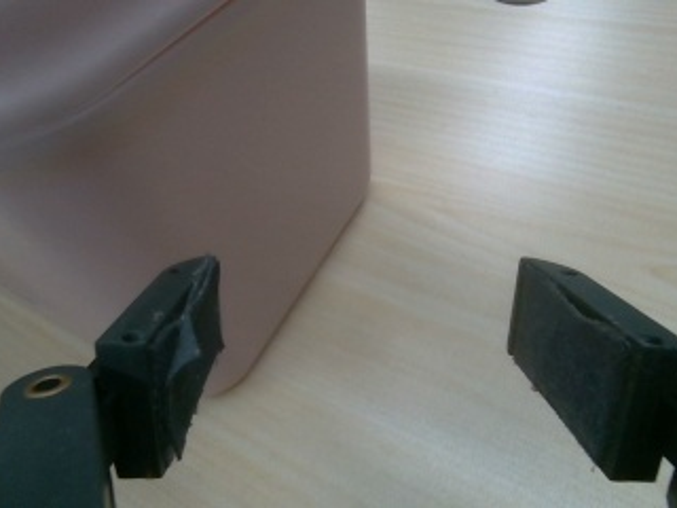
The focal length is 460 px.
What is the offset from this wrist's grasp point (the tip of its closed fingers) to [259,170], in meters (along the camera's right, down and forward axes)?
(-0.033, -0.036, 0.047)

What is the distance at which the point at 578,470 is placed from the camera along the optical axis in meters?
0.155

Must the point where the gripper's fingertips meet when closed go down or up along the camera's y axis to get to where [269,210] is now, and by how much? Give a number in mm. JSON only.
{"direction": "up", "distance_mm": 23}

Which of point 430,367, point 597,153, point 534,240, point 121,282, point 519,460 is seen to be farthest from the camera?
point 597,153

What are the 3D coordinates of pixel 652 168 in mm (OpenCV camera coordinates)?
(162, -44, 241)

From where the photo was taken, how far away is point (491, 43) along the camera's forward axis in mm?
339

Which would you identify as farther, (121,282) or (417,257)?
(417,257)

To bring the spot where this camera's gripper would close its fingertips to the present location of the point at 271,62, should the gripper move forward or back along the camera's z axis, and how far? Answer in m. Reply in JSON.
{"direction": "forward", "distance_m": 0.030}

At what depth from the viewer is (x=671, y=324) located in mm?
185

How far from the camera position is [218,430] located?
17.5 centimetres

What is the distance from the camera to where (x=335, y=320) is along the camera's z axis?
201 millimetres

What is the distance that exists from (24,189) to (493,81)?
284mm

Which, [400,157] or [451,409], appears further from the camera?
[400,157]

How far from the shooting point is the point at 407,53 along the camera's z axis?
0.342m

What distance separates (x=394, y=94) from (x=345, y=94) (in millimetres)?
122

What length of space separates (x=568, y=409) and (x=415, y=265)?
0.449 feet

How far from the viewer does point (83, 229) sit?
0.123 metres

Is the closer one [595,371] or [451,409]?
[595,371]

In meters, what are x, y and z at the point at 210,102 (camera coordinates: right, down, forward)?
(-0.032, -0.038, 0.114)

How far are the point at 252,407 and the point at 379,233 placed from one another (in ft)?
0.337

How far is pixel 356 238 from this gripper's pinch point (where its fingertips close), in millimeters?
119

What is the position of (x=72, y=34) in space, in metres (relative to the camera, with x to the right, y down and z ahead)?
(-0.049, -0.040, 0.082)

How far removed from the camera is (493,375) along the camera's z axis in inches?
7.02

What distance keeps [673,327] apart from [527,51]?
22.2cm

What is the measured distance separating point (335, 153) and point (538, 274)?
13.1 centimetres

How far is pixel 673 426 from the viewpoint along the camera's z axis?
0.222 ft

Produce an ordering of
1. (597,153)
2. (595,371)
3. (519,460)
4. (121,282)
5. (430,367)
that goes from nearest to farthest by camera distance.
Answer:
1. (595,371)
2. (121,282)
3. (519,460)
4. (430,367)
5. (597,153)
